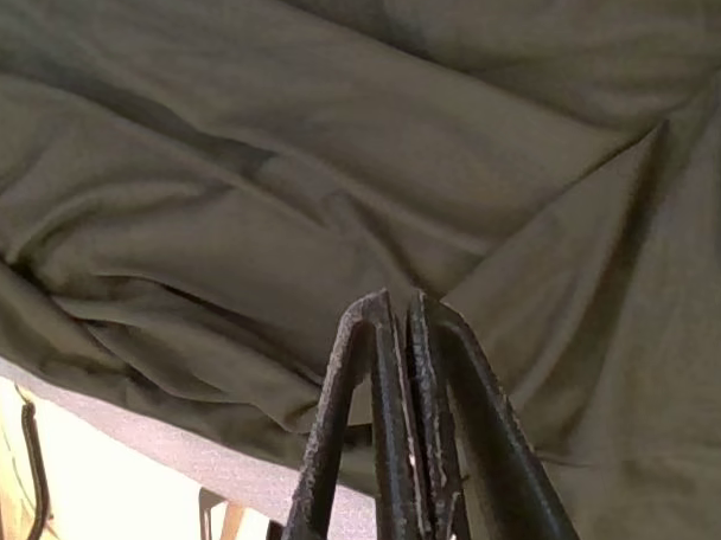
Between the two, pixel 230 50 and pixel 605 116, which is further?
pixel 230 50

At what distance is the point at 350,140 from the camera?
345 mm

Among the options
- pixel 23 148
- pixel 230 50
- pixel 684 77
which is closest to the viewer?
pixel 684 77

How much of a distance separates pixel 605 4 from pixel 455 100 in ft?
0.21

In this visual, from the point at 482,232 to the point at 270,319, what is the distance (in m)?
0.12

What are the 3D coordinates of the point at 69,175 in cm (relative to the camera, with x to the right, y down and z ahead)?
(-17.0, -5.4, 44.1)

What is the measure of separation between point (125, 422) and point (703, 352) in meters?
0.38

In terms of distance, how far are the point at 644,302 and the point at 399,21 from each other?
15.2cm

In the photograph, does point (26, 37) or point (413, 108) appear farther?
point (26, 37)

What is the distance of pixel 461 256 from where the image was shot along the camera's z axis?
333 millimetres

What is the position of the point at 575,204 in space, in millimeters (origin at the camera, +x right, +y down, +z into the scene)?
(82, -25, 297)

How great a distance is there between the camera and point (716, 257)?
0.27m

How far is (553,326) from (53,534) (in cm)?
161.6

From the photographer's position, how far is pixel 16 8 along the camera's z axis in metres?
0.43

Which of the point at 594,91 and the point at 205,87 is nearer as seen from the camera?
the point at 594,91

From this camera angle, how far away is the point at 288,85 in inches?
13.93

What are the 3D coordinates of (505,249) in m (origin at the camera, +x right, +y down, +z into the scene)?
(0.059, -0.008, 0.316)

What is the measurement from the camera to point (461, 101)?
314 millimetres

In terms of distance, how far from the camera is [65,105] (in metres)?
0.43

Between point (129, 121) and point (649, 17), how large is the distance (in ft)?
0.85

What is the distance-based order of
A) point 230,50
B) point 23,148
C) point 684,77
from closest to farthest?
point 684,77 < point 230,50 < point 23,148

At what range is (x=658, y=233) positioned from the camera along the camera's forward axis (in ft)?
0.91

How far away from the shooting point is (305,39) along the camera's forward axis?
0.34 metres
